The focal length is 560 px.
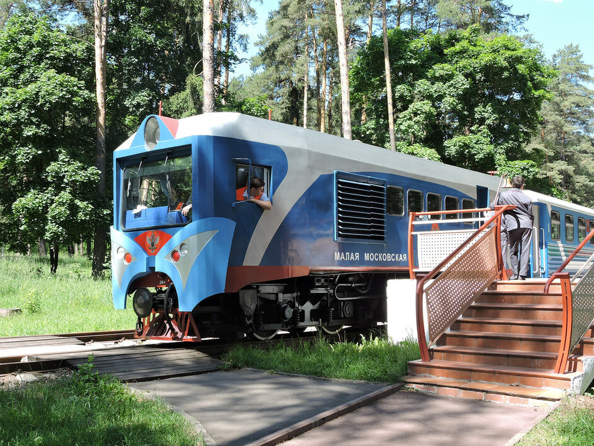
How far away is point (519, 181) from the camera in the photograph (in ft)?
31.6

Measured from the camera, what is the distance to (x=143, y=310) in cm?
856

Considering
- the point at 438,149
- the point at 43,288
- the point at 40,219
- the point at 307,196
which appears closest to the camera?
the point at 307,196

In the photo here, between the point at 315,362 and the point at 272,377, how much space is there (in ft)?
2.31

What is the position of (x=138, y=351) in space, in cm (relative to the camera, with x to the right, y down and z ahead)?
(-243, 197, 861)

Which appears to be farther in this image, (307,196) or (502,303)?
(307,196)

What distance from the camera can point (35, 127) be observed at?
1952 centimetres

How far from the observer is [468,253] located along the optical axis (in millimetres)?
7789

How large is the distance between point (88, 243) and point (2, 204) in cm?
2237

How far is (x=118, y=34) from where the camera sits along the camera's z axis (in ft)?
81.0

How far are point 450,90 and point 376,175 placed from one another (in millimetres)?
19384

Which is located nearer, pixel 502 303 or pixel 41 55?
pixel 502 303

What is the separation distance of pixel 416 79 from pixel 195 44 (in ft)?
37.5

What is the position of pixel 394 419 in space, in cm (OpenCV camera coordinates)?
(91, 184, 529)

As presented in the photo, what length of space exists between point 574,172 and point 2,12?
163ft

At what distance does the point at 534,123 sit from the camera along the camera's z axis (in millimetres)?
30261

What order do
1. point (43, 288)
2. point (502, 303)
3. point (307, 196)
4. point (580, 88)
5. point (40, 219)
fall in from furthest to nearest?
point (580, 88) > point (40, 219) > point (43, 288) > point (307, 196) > point (502, 303)

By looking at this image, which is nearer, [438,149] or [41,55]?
[41,55]

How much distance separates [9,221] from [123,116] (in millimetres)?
6740

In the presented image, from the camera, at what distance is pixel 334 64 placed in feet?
129

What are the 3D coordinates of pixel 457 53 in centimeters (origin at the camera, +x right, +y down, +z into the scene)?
(840, -891, 2981)

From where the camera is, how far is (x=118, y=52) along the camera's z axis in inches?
991

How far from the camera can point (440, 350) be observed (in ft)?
23.3
